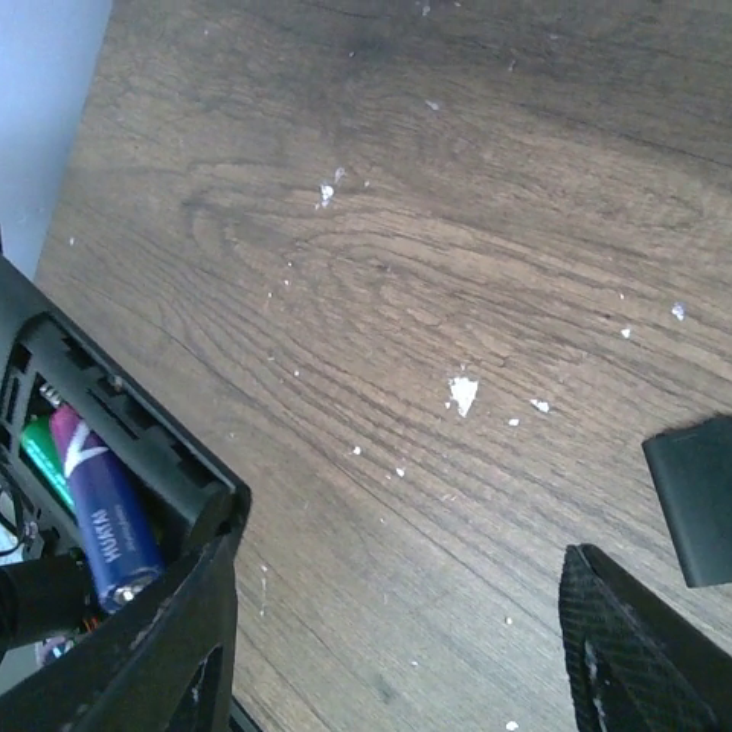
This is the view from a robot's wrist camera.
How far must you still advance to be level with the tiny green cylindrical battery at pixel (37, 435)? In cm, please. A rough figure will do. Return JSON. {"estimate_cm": 3}
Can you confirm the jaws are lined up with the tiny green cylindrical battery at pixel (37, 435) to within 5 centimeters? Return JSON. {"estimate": false}
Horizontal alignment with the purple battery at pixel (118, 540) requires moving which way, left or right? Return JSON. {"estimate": "left"}
